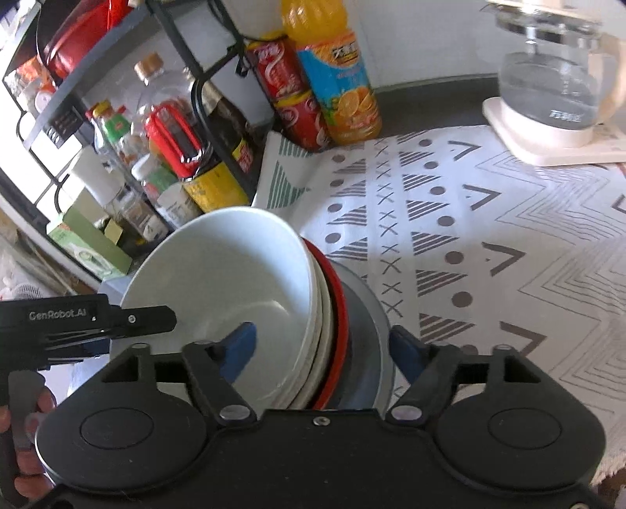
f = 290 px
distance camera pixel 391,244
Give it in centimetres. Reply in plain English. Measured from the camera, pixel 391,244 is 29.7 cm away.
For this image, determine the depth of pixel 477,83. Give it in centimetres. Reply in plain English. From the viewpoint of this photo, pixel 477,83 is 36.8 cm away.
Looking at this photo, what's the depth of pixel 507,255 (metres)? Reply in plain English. Measured from the camera, pixel 507,255 is 0.242 m away.
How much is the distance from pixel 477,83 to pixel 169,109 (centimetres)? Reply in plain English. The Euclidean distance from pixel 477,83 to pixel 169,109 measures 46.0 cm.
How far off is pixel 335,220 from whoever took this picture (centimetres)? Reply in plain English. The distance between the lens and pixel 335,220 is 34.3 cm.
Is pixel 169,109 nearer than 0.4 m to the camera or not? yes
